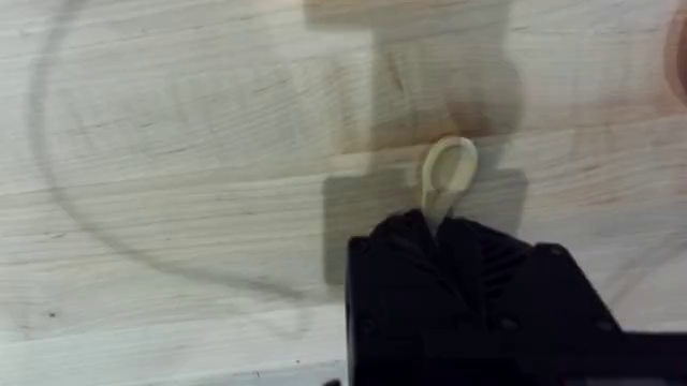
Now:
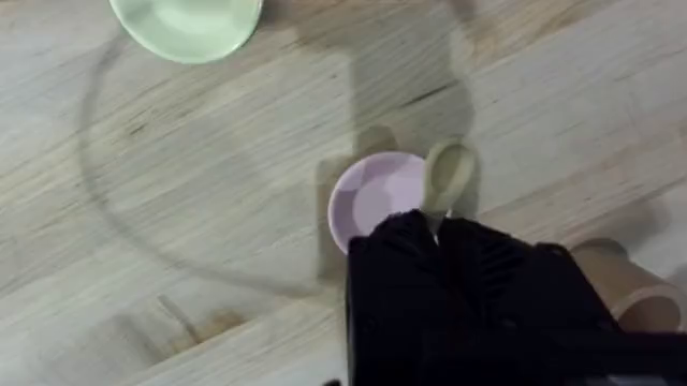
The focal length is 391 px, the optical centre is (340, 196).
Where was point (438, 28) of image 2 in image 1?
out of view
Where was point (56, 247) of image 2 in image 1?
out of view
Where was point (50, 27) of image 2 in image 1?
out of view
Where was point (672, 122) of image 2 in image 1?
out of view
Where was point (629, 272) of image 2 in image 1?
out of view
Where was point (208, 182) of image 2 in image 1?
out of view
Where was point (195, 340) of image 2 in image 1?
[413, 137]
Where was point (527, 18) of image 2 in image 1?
out of view
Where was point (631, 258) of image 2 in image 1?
out of view
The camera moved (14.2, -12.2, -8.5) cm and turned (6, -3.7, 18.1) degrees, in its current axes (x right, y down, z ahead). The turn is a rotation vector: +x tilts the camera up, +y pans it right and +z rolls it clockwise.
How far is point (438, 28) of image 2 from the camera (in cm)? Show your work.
Same point in image 1: out of view, so can't triangulate
Depth by eye ≈ 23.1 cm
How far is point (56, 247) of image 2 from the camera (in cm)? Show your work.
Same point in image 1: out of view, so can't triangulate
Depth by eye ≈ 24.8 cm
